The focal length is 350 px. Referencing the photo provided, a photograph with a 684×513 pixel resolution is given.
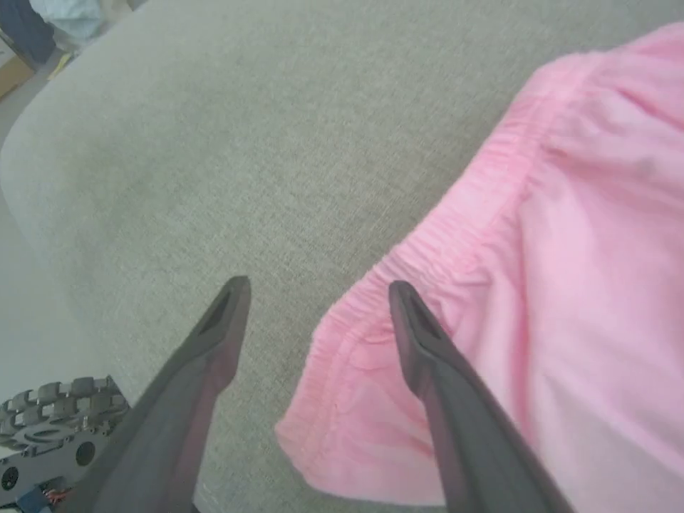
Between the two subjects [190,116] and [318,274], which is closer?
[318,274]

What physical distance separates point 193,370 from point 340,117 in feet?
0.49

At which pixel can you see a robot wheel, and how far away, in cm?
(56, 413), 36.2 cm

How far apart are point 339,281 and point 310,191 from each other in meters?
0.05

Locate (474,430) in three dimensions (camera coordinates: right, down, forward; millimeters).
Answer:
(24, 31, 66)

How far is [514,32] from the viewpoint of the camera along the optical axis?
183mm

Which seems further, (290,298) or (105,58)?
(105,58)

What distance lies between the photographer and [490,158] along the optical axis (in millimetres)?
153

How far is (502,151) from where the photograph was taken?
15.4 cm

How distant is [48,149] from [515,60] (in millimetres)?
319

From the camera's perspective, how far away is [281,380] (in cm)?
14.0

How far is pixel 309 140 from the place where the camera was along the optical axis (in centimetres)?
18.1

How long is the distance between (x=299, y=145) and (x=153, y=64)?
17.8cm

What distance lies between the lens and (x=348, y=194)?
16.2 cm

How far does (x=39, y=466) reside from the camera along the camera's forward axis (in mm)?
346

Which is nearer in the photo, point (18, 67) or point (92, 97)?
point (92, 97)

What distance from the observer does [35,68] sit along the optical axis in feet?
3.60

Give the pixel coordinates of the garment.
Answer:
(597,285)

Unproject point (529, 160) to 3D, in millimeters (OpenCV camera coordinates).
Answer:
(76, -39, 151)
